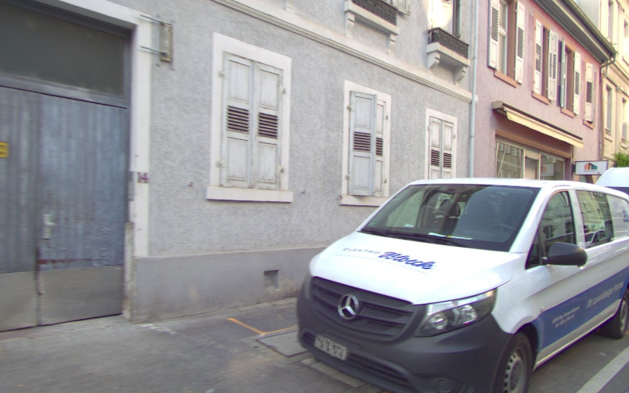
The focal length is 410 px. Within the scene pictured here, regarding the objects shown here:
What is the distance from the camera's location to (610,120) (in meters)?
20.6

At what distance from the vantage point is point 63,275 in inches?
169

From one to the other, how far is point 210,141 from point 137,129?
96 cm

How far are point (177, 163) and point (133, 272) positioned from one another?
138cm

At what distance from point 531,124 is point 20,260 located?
523 inches

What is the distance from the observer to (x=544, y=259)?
11.6ft

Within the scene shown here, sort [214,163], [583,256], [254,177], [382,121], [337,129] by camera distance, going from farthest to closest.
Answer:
[382,121] > [337,129] > [254,177] > [214,163] > [583,256]

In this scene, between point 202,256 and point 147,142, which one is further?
point 202,256

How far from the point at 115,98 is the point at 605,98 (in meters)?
20.4

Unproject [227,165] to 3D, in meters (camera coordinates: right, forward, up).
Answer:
(-1.19, 5.57, 0.41)

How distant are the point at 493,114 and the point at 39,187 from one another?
1048 cm

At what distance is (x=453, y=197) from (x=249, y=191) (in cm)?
273

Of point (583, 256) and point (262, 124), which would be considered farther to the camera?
point (262, 124)

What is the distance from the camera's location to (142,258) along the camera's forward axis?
183 inches

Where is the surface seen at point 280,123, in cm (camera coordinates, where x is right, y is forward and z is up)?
(-52, 621, 105)

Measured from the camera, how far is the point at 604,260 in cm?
448

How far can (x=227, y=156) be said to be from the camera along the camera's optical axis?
5.57m

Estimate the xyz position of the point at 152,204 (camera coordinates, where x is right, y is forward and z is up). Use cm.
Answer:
(-197, 483, -9)

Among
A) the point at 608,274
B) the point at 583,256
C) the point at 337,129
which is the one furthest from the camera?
the point at 337,129

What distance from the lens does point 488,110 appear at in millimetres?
11031

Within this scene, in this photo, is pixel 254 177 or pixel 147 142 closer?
pixel 147 142

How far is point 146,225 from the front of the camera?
4771 millimetres

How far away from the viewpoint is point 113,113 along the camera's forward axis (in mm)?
4672
